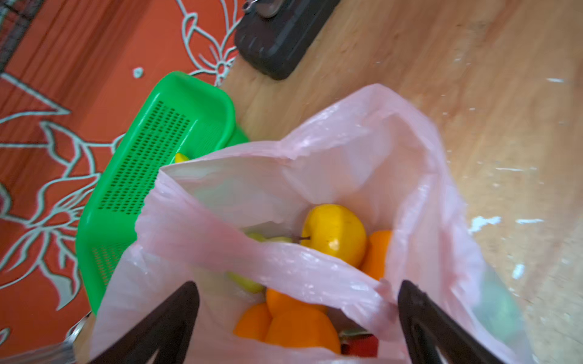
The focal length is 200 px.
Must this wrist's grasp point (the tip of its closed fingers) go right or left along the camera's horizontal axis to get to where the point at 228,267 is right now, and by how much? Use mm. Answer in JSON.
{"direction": "left", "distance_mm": 32}

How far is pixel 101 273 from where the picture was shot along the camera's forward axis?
0.359 m

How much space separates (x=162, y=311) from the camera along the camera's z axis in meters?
0.073

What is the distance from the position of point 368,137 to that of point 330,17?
1.109ft

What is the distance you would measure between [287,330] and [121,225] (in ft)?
1.502

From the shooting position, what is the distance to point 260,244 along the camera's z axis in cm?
9.6

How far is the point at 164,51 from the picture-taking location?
413 mm

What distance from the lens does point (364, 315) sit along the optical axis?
0.312 feet

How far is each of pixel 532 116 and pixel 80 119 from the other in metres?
0.659

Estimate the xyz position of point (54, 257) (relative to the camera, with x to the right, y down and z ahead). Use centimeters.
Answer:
(-49.1, 15.7, 41.5)

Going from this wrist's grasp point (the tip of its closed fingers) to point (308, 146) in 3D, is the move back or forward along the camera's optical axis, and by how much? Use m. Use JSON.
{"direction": "forward", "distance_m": 0.061}

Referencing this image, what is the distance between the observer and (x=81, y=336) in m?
0.472

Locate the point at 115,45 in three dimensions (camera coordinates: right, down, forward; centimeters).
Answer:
(-31.9, -21.3, 35.9)

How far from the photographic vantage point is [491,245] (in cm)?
20.9

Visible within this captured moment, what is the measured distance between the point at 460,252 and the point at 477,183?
178mm

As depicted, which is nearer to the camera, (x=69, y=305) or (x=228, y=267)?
(x=228, y=267)

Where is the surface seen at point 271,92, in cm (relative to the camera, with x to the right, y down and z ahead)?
(-5.0, -15.4, 40.6)

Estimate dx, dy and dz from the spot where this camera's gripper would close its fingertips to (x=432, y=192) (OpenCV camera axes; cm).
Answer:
(8.3, -4.1, 2.9)

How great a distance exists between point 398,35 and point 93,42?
496 millimetres

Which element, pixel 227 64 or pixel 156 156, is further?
pixel 227 64

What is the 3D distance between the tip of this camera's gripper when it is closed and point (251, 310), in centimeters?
19.0

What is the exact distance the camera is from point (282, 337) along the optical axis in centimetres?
18.6

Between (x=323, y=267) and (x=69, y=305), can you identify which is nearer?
(x=323, y=267)

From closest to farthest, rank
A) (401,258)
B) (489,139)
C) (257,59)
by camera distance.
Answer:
(401,258) → (489,139) → (257,59)

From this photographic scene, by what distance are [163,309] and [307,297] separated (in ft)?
0.188

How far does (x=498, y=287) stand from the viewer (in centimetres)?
19.8

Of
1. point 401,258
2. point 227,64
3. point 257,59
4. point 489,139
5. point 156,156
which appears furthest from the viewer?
point 227,64
